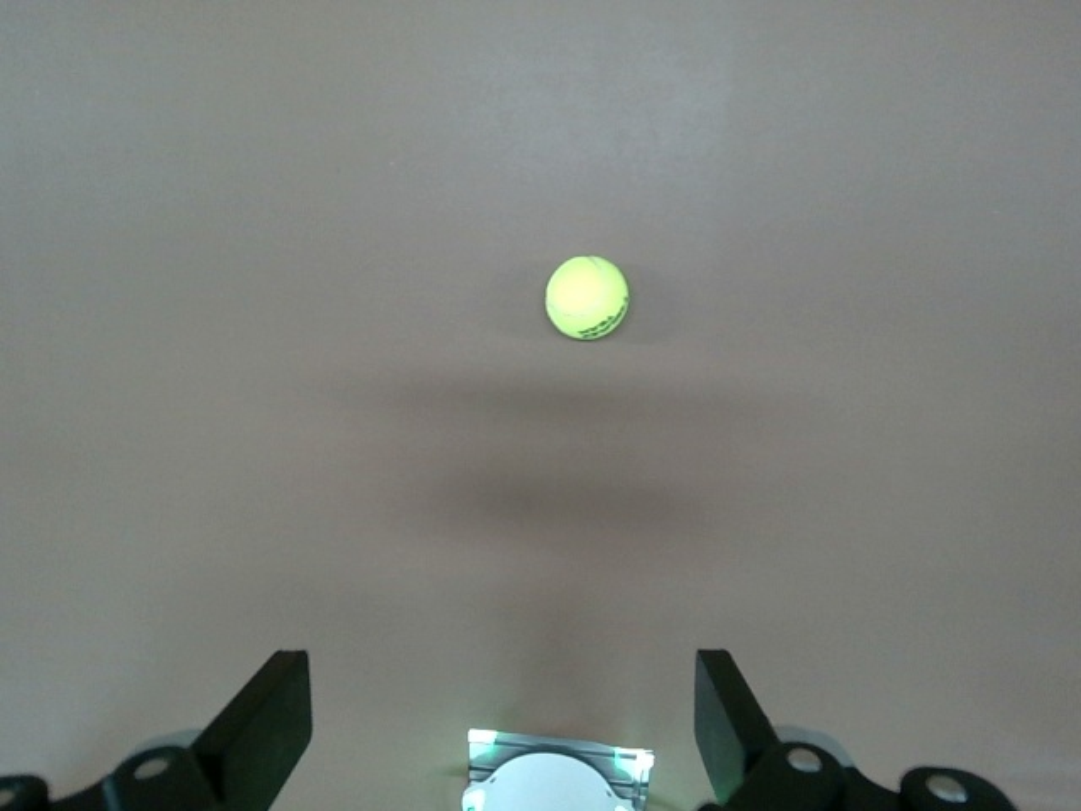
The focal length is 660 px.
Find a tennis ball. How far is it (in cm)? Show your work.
Location: (586, 296)
Opposite edges: (586, 257), (586, 340)
Size in pixels = 340 - 257 = 83 px
Physical size ~ 6.5 cm
Depth = focal length * physical size / size in pixels = 660 * 6.5 / 83 = 51.7 cm
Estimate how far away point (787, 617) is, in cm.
62.0
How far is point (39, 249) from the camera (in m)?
0.580
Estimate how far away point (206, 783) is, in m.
0.102
